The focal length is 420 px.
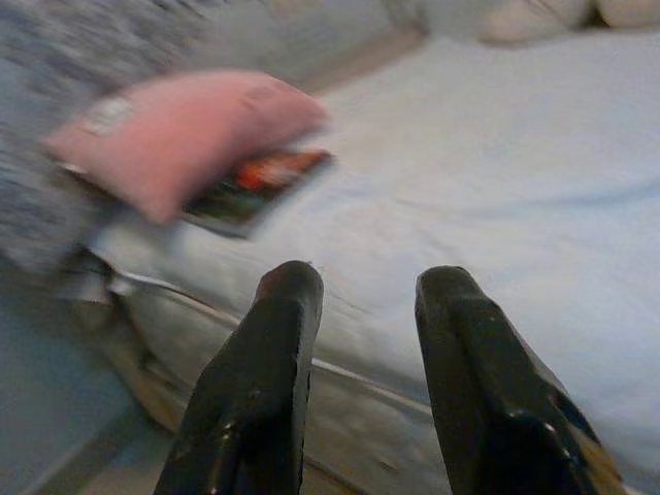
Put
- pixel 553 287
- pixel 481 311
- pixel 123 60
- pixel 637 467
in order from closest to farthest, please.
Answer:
pixel 481 311 → pixel 637 467 → pixel 553 287 → pixel 123 60

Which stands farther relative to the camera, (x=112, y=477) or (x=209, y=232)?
(x=112, y=477)

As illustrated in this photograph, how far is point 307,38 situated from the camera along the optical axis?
101.4 cm

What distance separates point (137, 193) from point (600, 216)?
51.6 centimetres

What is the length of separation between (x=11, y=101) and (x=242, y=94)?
0.332 meters

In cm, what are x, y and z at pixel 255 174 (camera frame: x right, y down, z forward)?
(-11.5, -10.9, 61.5)

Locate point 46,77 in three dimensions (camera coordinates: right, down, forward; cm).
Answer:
(-44.0, -26.3, 63.6)

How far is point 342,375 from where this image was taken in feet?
1.240

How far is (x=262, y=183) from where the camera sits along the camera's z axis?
588 millimetres

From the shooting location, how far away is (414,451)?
1.195 feet

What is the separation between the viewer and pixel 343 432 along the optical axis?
41.2 centimetres

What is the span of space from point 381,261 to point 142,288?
1.248 feet

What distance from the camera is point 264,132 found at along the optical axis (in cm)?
67.0

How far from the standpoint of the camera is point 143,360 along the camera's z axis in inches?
32.07

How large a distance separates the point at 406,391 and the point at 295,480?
0.979ft

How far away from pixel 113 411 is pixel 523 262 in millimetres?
964

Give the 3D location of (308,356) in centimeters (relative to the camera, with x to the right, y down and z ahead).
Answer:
(-0.5, 2.0, 7.8)

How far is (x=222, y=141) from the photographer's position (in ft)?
1.993

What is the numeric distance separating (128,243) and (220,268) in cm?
21.2

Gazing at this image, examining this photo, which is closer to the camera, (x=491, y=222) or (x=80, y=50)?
(x=491, y=222)

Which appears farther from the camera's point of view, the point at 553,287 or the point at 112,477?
the point at 112,477

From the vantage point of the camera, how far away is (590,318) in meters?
0.308

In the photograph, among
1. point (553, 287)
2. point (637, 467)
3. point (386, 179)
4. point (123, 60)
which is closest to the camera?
point (637, 467)
